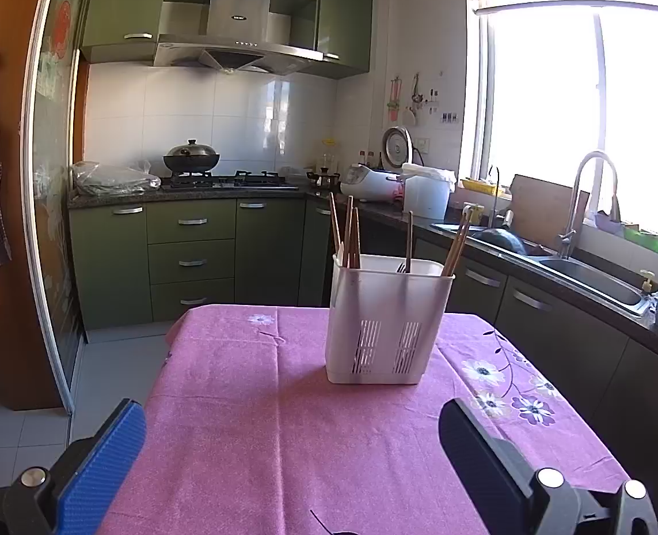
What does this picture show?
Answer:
It shows a gripper in front of a cloth-covered table in a kitchen, with a stove and a sink in the background.
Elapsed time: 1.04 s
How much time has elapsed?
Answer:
The elapsed time is 1.04 s.
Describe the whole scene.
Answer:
This is a kitchen with green cabinets, dark countertops and a bright window on the right. In front is a table covered with a pink cloth, with a white container of chopsticks standing on it. Two gripper fingers with blue pads reach in from the bottom of the view.
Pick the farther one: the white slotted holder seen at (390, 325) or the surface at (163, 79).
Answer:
surface at (163, 79)
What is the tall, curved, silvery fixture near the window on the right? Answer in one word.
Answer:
Faucet
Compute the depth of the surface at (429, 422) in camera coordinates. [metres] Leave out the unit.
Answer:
0.38
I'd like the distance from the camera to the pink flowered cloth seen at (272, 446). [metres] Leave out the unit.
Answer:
0.32
